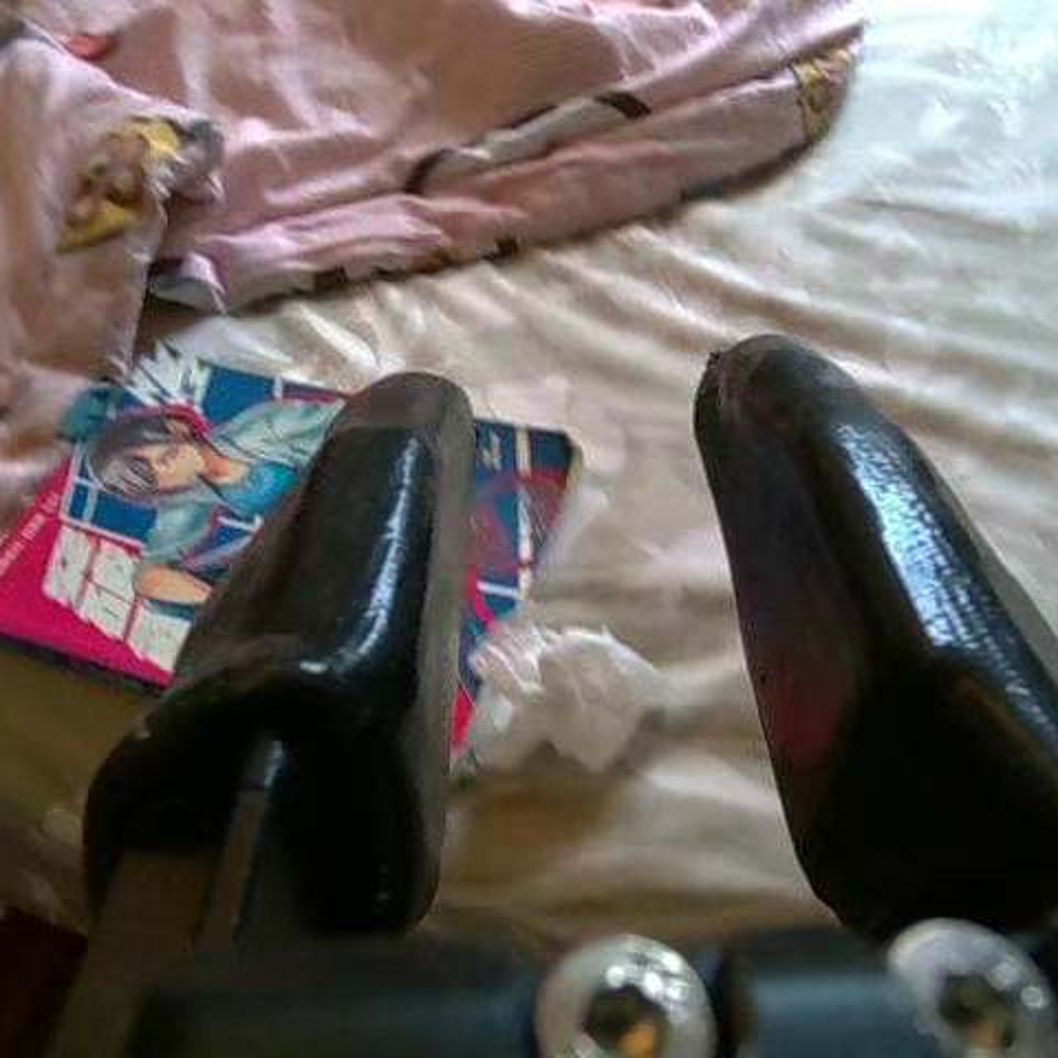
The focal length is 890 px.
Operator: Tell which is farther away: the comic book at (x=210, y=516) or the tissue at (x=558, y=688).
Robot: It's the comic book.
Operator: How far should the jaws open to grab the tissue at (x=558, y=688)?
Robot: My estimate is 6.3 centimeters.
